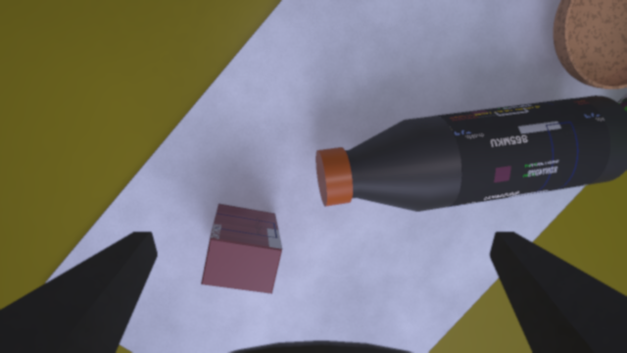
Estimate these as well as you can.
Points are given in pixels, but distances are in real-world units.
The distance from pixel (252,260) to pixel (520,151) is 140 mm.
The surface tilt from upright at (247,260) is 90°.
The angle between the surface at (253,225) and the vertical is 0°.
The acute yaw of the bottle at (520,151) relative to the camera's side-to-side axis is 6°.
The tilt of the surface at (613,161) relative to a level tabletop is 16°.
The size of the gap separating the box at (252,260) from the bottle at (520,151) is 27 mm.
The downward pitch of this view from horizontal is 74°.
